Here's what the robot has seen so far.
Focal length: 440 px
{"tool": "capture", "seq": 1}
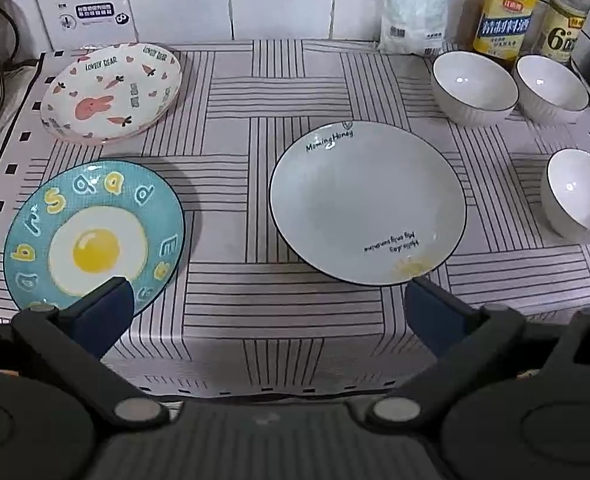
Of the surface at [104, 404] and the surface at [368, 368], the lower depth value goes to the surface at [104, 404].
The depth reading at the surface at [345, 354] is 44.5 cm.
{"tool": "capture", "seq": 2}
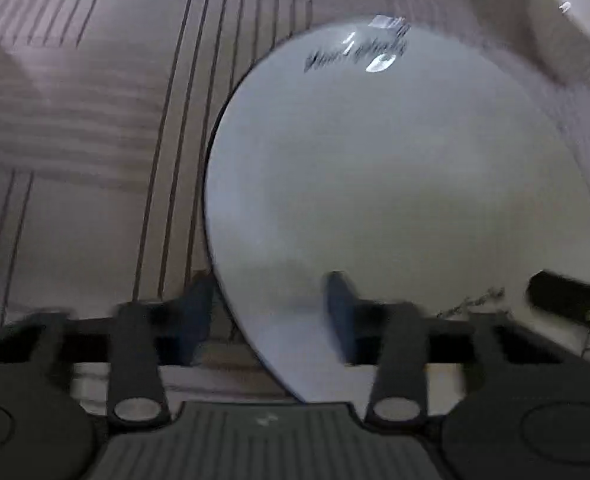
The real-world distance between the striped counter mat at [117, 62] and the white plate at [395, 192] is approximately 15.9 cm.
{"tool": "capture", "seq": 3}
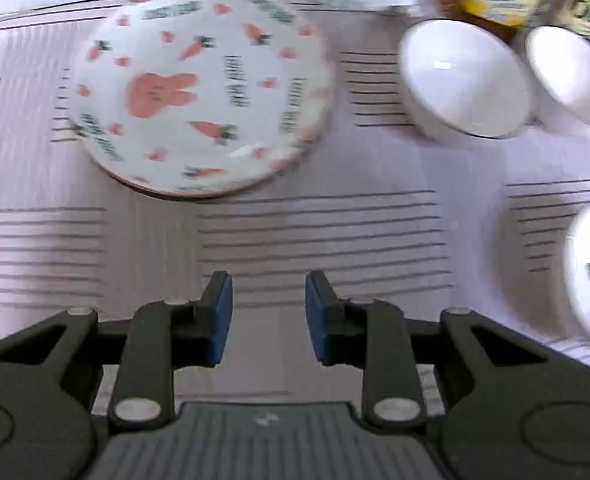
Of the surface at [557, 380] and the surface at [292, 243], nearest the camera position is the surface at [557, 380].
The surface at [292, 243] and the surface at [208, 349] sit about 23.1 cm from each other.
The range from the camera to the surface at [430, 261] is 33.6 cm.
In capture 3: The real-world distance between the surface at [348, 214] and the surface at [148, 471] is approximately 30.0 cm.
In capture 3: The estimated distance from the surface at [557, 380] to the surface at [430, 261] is 27.7 cm.
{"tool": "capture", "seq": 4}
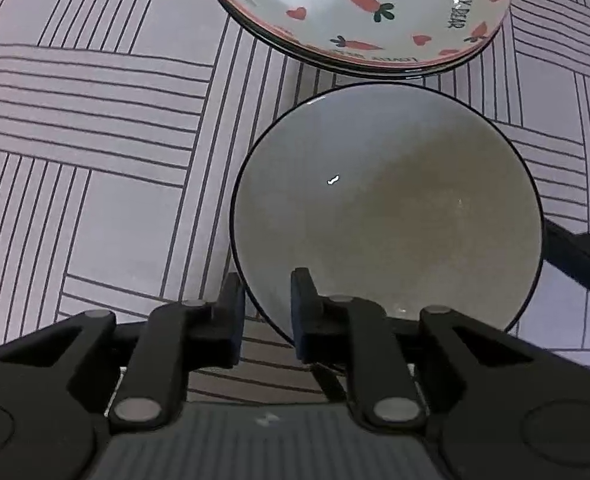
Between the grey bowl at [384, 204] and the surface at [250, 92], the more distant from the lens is the surface at [250, 92].
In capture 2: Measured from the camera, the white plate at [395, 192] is 21.0 cm away.
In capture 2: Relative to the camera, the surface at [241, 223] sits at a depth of 15.9 cm.
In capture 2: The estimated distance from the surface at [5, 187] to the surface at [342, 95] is 16.9 cm.
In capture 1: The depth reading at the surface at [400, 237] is 46.1 cm.
